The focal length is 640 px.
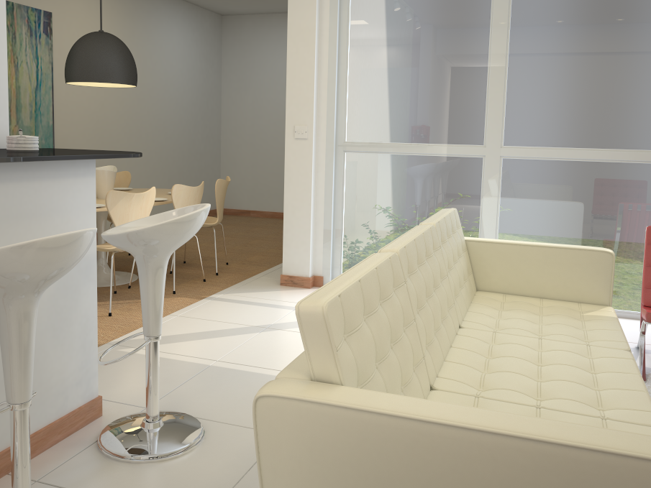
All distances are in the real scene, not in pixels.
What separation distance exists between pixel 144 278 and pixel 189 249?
471cm

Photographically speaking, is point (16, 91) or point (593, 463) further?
point (16, 91)

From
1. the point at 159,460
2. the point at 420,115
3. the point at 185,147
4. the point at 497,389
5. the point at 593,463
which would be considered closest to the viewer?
the point at 593,463

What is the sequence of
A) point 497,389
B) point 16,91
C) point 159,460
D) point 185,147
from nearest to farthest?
point 497,389 → point 159,460 → point 16,91 → point 185,147

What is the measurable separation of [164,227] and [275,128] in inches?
302

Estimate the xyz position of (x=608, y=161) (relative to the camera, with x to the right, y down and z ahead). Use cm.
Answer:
(213, -62, 476)

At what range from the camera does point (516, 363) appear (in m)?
2.54

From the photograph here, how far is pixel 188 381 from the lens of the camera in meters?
3.42

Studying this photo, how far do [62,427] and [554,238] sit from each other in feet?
12.3

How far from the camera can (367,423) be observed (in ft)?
4.50

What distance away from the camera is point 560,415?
208 cm

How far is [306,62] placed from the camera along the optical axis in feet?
17.2

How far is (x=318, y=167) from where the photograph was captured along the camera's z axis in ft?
17.9

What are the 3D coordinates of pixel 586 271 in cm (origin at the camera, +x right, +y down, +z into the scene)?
(143, 15, 350)

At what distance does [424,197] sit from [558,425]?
13.2 ft

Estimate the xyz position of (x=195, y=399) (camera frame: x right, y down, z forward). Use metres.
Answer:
(-0.65, 0.77, 3.20)

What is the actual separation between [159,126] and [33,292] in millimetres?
7021

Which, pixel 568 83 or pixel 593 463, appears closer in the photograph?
pixel 593 463

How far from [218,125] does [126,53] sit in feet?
15.9

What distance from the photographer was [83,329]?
2.83 meters

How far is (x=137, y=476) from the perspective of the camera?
249cm

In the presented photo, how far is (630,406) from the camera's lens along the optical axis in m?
2.18

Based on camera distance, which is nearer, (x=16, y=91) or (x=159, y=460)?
(x=159, y=460)
